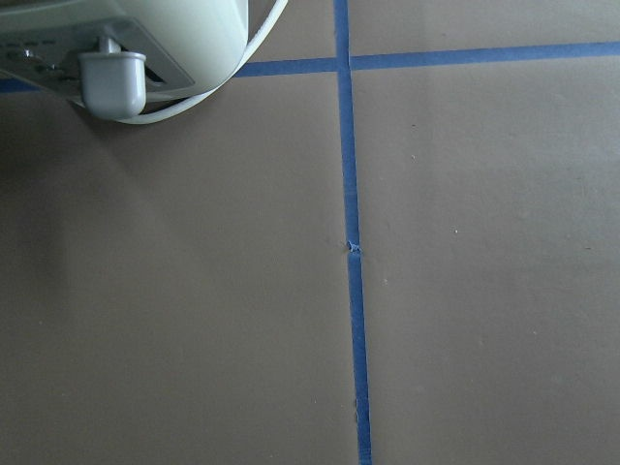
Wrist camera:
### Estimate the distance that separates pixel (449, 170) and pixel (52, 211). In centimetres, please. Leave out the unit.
29.0

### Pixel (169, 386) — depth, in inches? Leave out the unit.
13.3

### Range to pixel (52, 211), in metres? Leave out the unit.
0.327

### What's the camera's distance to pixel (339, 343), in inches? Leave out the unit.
13.3

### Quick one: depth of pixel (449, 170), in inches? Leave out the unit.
13.0

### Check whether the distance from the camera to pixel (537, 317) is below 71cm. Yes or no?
yes

